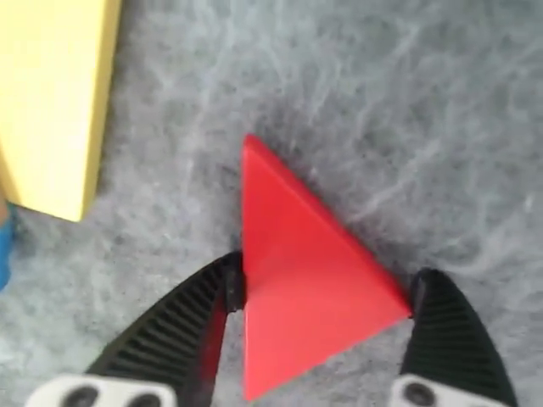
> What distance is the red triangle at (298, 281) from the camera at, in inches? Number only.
4.3
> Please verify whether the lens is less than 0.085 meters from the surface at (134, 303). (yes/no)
No.
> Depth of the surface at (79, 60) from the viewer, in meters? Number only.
0.080
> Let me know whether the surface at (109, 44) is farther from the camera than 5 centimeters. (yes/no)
Yes.
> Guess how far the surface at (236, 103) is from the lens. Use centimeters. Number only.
9.1
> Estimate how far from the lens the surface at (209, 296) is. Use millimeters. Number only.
100
